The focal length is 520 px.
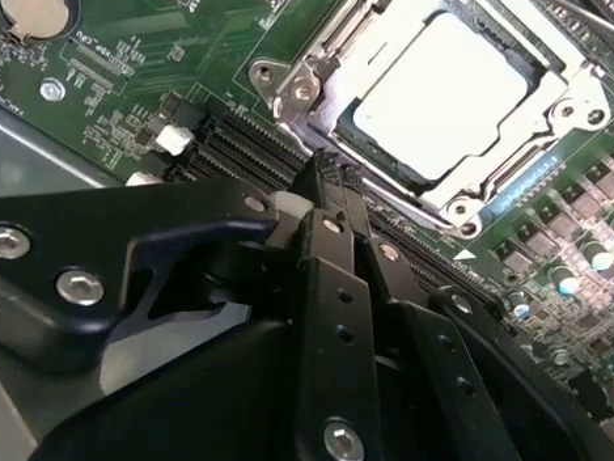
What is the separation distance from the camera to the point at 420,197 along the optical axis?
0.596 feet

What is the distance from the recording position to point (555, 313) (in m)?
0.218

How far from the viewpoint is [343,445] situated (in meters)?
0.063

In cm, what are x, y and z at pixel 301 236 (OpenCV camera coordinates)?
(-0.1, 0.1, 11.5)

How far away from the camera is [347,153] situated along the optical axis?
0.570ft

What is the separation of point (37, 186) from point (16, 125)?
26mm

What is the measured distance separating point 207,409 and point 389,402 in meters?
0.031

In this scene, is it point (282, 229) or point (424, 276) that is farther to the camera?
point (424, 276)

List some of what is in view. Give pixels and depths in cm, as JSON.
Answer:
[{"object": "coin battery", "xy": [34, 1], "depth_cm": 14.5}, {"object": "cpu cover", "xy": [327, 37], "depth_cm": 15.2}, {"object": "thin metal lever rod", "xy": [570, 4], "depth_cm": 15.1}]

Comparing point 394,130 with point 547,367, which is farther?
point 547,367

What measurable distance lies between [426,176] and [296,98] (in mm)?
51

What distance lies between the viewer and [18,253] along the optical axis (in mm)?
69

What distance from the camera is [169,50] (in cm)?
15.9

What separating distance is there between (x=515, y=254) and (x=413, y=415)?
0.127m

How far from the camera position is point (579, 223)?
0.192 m

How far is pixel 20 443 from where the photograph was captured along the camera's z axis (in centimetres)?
6.2

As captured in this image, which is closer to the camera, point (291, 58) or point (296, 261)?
point (296, 261)

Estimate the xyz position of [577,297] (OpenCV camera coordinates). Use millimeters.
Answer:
(110, 27, 214)
